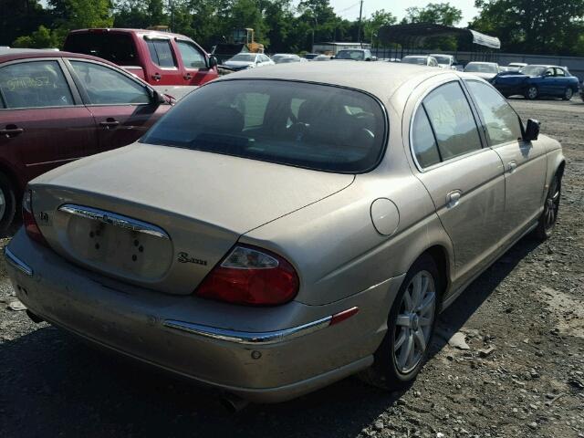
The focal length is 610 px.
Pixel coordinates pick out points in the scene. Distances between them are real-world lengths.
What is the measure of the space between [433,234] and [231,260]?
3.99 feet

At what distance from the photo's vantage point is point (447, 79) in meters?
3.89

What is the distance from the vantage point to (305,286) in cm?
233

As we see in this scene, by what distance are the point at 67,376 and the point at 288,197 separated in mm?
1539

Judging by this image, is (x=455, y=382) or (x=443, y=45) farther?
(x=443, y=45)

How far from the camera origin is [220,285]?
235cm

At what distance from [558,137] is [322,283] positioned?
12.9 metres

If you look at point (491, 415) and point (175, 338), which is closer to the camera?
point (175, 338)

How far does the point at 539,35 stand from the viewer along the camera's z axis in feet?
229

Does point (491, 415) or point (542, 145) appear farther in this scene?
point (542, 145)

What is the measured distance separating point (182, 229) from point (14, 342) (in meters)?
1.69

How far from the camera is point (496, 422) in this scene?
292 cm

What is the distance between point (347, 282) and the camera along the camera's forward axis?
8.16 ft

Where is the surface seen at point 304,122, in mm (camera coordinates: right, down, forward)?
(64, -504, 3201)

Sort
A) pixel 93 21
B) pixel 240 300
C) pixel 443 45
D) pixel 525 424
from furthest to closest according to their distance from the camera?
pixel 443 45 → pixel 93 21 → pixel 525 424 → pixel 240 300

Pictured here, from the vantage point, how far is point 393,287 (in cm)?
277

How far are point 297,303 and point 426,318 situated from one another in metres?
1.21

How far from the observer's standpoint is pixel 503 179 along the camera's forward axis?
160 inches

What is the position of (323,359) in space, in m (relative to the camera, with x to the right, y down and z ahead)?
(0.13, 0.57, 2.47)

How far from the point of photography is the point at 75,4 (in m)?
55.0

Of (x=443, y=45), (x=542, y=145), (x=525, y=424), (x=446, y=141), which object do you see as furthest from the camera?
(x=443, y=45)

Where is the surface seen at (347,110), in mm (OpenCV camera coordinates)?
(291, -570, 3221)

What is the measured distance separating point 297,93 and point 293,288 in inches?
57.3
